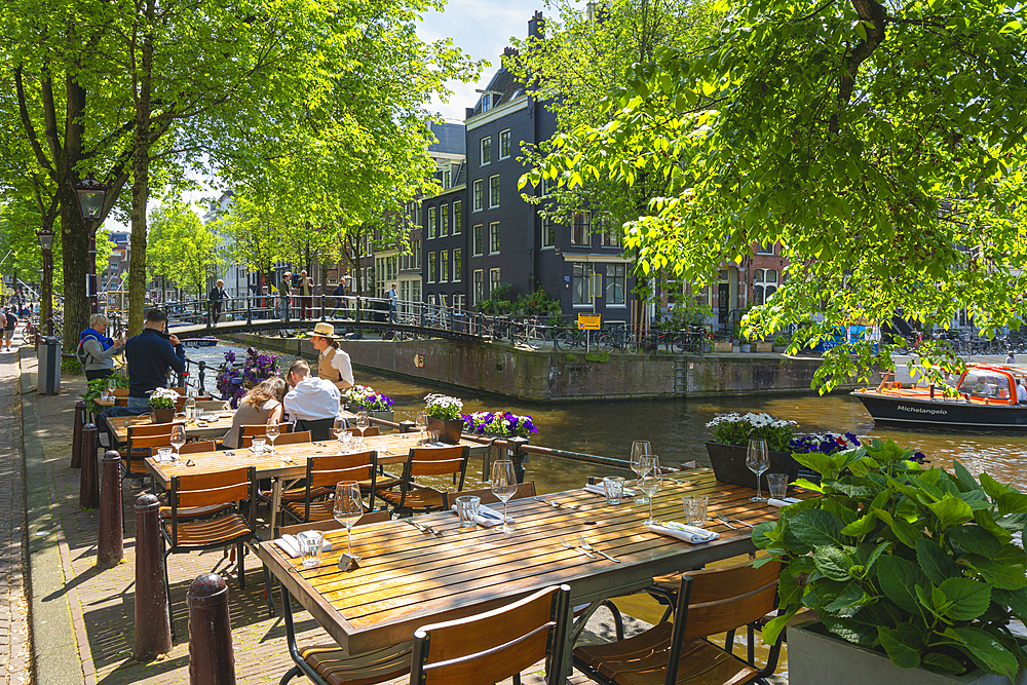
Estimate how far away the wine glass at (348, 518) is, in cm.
307.0
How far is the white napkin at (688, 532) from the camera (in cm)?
325.4
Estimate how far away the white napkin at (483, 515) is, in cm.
344.5
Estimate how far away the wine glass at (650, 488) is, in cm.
350.6
